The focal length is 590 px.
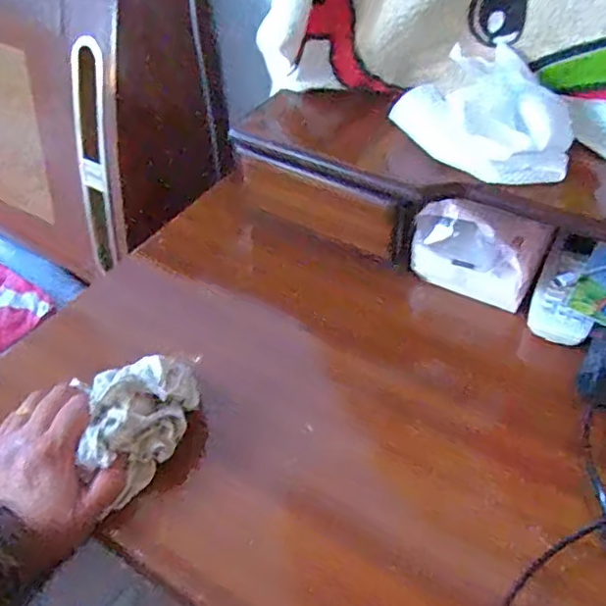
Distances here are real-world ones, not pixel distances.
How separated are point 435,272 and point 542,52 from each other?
0.632 ft

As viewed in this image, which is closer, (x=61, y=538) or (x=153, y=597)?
(x=61, y=538)

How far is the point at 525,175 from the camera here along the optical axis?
0.447 meters

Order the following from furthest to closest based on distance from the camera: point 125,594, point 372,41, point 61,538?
point 125,594
point 372,41
point 61,538

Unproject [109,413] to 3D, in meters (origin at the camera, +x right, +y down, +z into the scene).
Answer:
(-0.130, 0.074, 0.397)

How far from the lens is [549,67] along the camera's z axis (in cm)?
47.3

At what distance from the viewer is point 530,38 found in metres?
0.466

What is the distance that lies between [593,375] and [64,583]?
88.8cm

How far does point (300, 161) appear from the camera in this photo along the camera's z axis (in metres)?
0.529

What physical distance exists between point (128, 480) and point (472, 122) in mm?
362

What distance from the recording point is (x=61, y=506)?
370mm

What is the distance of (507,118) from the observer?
0.444m

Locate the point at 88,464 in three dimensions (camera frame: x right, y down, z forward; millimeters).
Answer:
(-139, 105, 383)

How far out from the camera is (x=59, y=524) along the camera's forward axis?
0.367 meters

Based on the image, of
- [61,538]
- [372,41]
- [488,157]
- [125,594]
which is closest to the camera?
[61,538]

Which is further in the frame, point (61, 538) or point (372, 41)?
point (372, 41)

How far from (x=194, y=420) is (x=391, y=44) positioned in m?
0.346

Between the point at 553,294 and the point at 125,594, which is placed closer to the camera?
the point at 553,294

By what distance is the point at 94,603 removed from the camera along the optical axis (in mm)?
950

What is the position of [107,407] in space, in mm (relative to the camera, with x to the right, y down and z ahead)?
(-132, 71, 399)

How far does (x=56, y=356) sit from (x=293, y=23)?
374 millimetres

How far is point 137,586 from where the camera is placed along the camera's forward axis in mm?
974

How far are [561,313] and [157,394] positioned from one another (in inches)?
12.38
